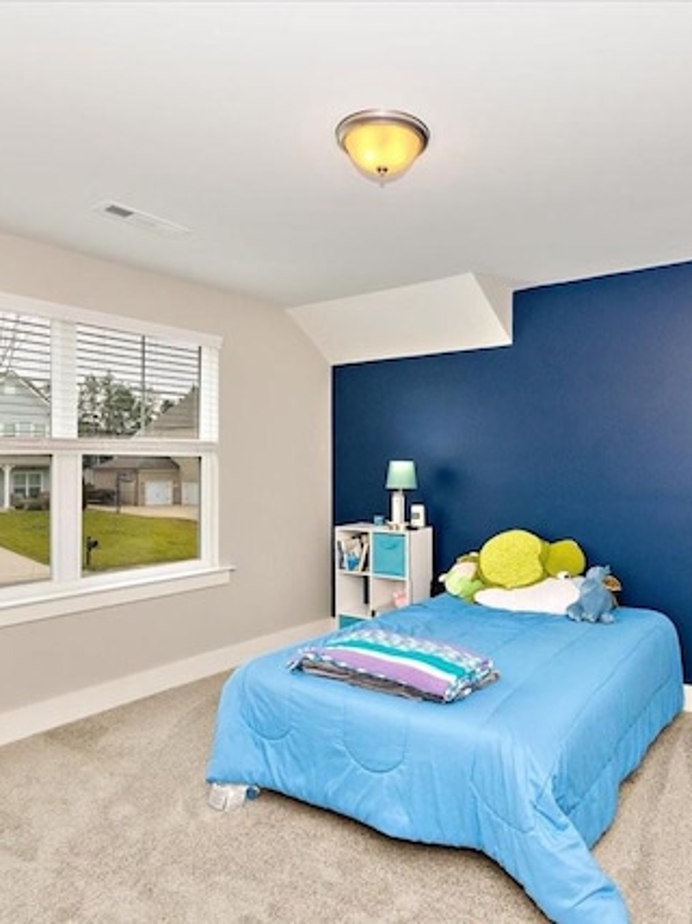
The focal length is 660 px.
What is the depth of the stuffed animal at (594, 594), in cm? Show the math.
Edge pixels: (594, 566), (594, 623)
True size ≈ 27.7 cm
Apparent size = 623 − 566 = 57 px
Depth = focal length × true size / apparent size = 660 × 27.7 / 57 = 320.7 cm
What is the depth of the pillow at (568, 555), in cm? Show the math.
Edge pixels: (543, 560), (587, 560)
True size ≈ 23.9 cm
Apparent size = 587 − 543 = 44 px
Depth = focal length × true size / apparent size = 660 × 23.9 / 44 = 358.5 cm
